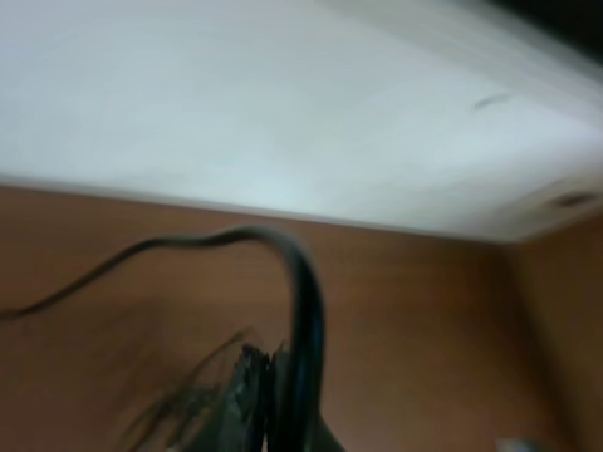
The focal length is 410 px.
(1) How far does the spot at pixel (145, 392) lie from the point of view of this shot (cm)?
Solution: 46.2 cm or so.
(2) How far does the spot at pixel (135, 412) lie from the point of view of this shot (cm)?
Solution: 44.8 cm or so.
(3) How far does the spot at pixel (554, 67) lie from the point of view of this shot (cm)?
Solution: 45.4 cm or so.
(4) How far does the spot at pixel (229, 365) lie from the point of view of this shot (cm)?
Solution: 53.5 cm or so.
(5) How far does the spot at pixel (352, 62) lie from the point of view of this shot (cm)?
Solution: 39.4 cm or so.
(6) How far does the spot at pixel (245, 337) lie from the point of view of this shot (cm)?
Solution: 56.0 cm or so.
